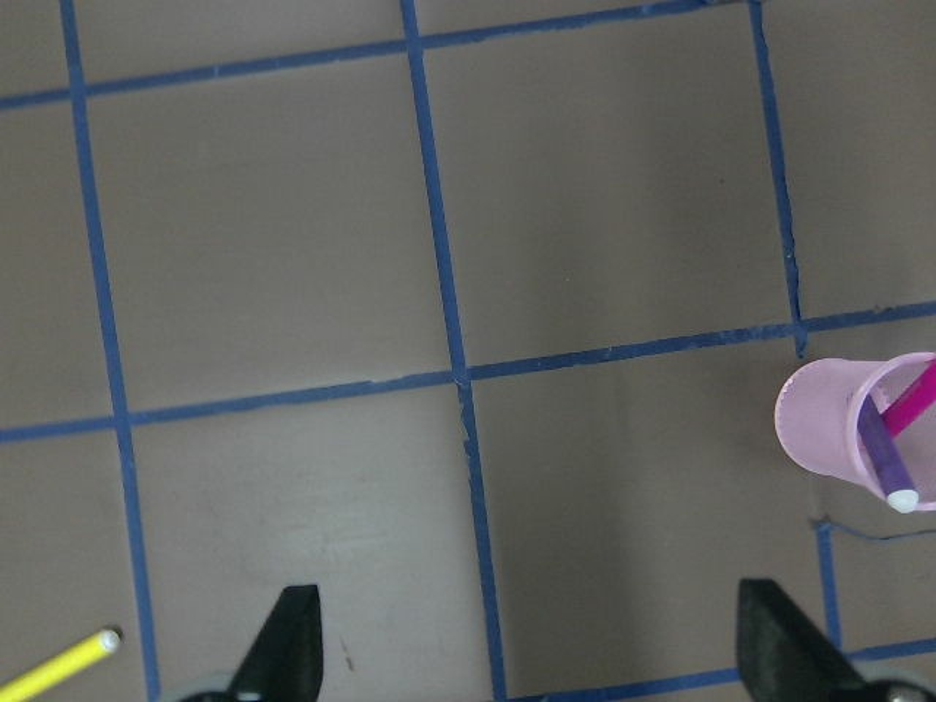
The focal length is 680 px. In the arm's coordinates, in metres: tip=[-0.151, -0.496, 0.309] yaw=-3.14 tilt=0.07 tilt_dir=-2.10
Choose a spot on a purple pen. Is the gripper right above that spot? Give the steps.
Purple pen: pixel (892, 474)
Going straight down, the gripper lands at: (473, 415)
Error right in the picture ≈ 0.232 m
Error up in the picture ≈ -0.021 m
Picture right, in the arm's axes = (cos(yaw), sin(yaw)) = (cos(-3.14), sin(-3.14)) = (-1.000, -0.002)
Picture up, in the arm's axes = (-sin(yaw), cos(yaw)) = (0.002, -1.000)
Move = error right × picture right + error up × picture up = 0.232 × (-1.000, -0.002) + (-0.021) × (0.002, -1.000) = (-0.232, 0.021) m
Target = tip + move = (-0.151, -0.496) + (-0.232, 0.021) = (-0.383, -0.475) m
Length of the move = √((-0.232)² + 0.021²) = 0.233 m
Lined up (within 0.02 m)? 0.233 ≥ 0.02, so no
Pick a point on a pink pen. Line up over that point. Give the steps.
Pink pen: pixel (914, 401)
Going straight down, the gripper lands at: (473, 415)
Error right in the picture ≈ 0.256 m
Error up in the picture ≈ 0.018 m
Picture right, in the arm's axes = (cos(yaw), sin(yaw)) = (cos(-3.14), sin(-3.14)) = (-1.000, -0.002)
Picture up, in the arm's axes = (-sin(yaw), cos(yaw)) = (0.002, -1.000)
Move = error right × picture right + error up × picture up = 0.256 × (-1.000, -0.002) + 0.018 × (0.002, -1.000) = (-0.256, -0.019) m
Target = tip + move = (-0.151, -0.496) + (-0.256, -0.019) = (-0.407, -0.515) m
Length of the move = √((-0.256)² + (-0.019)²) = 0.257 m
Already lined up (within 0.02 m)? 0.257 ≥ 0.02, so no
